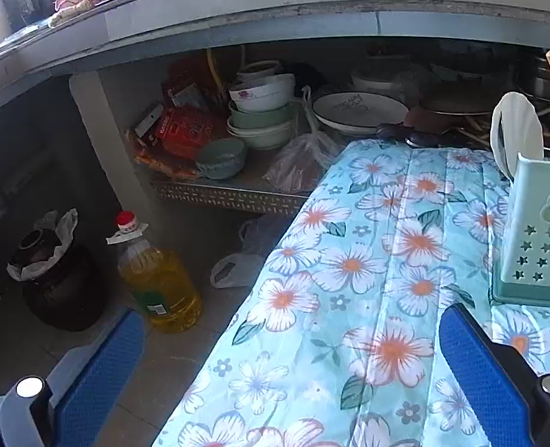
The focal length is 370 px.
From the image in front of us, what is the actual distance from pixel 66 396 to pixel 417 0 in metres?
0.413

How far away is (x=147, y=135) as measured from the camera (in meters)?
0.783

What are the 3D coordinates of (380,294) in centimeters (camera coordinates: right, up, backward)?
(9.3, -6.3, -31.3)

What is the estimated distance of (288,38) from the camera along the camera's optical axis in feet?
1.483

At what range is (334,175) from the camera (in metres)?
0.477

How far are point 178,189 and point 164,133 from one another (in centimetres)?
13.0

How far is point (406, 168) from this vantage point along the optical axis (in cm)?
45.2

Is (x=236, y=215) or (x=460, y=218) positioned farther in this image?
(x=236, y=215)

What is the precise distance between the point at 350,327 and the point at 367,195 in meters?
0.181

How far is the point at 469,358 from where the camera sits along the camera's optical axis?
89 mm

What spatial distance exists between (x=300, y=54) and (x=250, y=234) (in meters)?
0.557

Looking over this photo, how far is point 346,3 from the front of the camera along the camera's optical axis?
349 mm

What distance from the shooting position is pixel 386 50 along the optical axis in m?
0.779

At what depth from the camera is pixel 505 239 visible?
277mm

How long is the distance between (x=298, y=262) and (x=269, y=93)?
1.628 ft

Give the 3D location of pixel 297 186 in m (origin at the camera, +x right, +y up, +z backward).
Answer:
(0.042, 0.069, -0.682)

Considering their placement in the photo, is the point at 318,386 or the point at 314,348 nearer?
the point at 318,386

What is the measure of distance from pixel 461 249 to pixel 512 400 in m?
0.297

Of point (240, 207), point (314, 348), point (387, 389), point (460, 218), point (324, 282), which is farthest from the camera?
point (240, 207)

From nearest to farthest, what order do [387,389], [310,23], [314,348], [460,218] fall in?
[387,389] → [314,348] → [460,218] → [310,23]

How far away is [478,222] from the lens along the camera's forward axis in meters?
0.352

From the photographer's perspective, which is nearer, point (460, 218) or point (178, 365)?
point (460, 218)

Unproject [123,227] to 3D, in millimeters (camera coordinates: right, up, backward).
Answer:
(-337, -11, -776)
